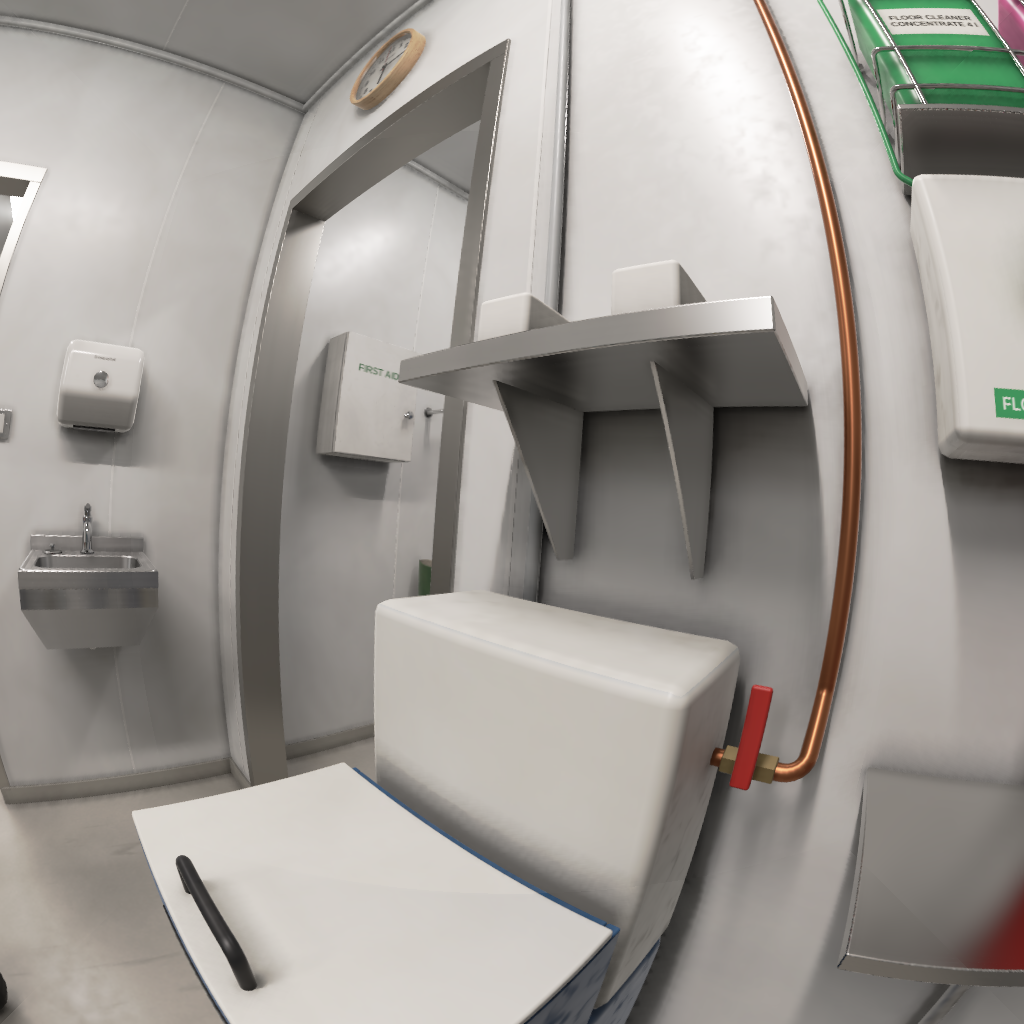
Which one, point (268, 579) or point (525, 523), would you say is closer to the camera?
point (525, 523)

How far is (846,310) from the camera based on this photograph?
0.349 meters

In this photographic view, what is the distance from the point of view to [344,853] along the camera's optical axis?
317mm

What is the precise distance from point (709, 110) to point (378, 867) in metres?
0.898

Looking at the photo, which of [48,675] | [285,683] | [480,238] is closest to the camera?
[480,238]

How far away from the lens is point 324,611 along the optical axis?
182.3 centimetres

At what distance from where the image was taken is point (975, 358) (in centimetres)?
22.7

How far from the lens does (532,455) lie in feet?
1.626

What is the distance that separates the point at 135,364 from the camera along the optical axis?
1072 millimetres

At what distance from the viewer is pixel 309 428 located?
67.88 inches

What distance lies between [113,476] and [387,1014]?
1601 millimetres

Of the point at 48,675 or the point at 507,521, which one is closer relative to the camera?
the point at 507,521

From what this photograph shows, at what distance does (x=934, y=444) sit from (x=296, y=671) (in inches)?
78.57

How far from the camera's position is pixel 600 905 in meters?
0.299

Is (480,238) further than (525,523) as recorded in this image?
Yes

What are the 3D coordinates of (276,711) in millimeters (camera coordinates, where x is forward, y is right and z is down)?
(1388, -780, 661)

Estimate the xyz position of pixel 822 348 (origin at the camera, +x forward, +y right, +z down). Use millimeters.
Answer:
(389, 303, -160)

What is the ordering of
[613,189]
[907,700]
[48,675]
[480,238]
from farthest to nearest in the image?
[48,675]
[480,238]
[613,189]
[907,700]

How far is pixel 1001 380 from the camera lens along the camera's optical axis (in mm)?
214

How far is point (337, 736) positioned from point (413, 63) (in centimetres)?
244.2

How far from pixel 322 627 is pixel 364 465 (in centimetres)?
68.4

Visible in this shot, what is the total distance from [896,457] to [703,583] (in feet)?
0.763

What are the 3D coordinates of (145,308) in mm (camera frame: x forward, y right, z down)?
(1175, -1199, -666)
